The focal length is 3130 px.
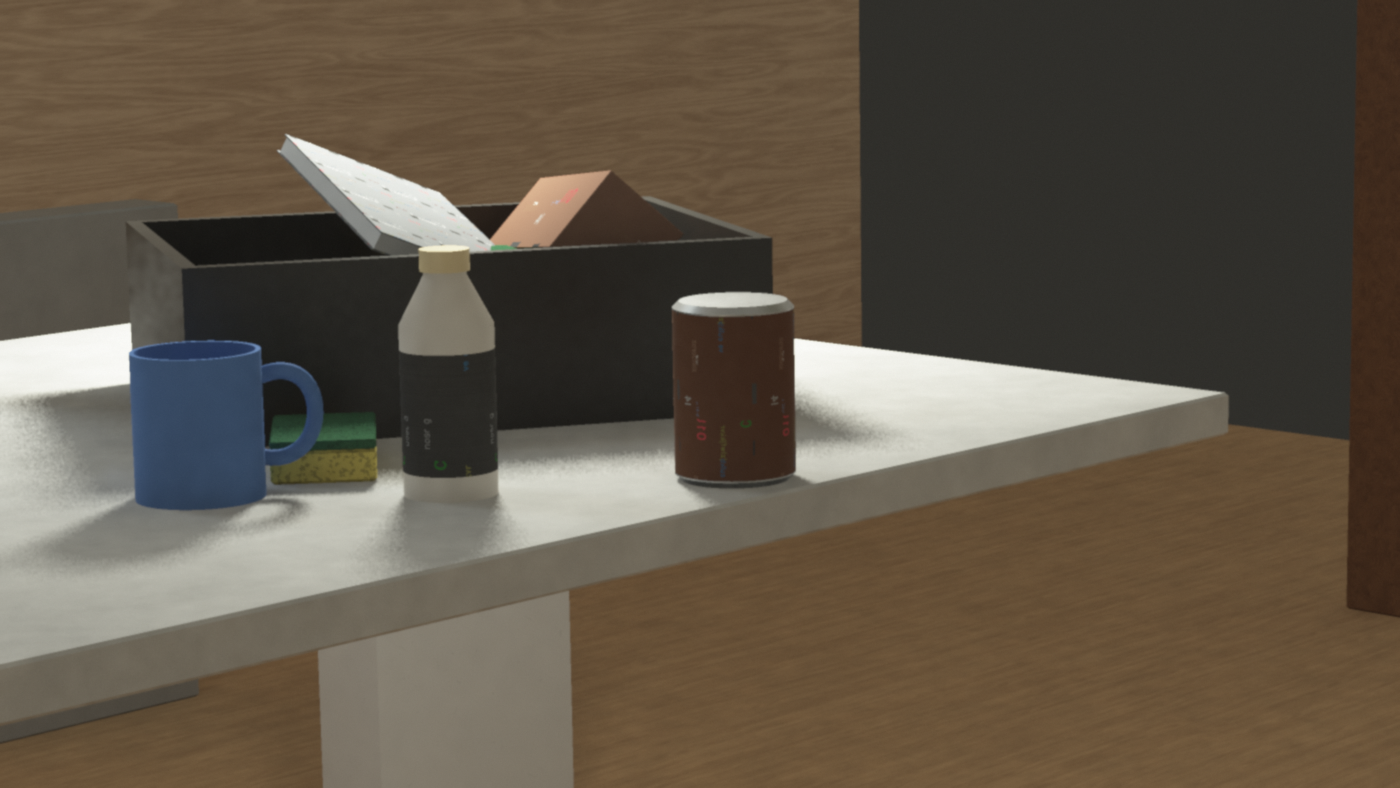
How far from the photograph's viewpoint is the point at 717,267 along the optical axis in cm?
211.9

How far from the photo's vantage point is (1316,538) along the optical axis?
592.5 cm

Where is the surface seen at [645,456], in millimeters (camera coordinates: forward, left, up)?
(1991, 35, -40)

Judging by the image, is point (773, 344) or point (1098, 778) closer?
point (773, 344)

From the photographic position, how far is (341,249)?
2.34 m

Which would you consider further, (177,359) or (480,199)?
(480,199)

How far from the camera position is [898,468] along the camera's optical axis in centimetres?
194.7

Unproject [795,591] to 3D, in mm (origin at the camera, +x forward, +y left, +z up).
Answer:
(5562, -170, -351)

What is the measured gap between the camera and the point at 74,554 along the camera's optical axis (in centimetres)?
173.0

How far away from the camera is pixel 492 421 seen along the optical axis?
1865mm

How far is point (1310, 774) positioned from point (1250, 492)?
2.01 m

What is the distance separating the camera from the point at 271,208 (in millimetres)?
5926

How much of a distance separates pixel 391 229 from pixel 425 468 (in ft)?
0.97

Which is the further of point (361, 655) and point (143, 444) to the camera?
point (361, 655)

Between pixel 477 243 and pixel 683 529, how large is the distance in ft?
1.48

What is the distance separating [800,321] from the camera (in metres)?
7.27

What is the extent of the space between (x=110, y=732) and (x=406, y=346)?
300.4 cm
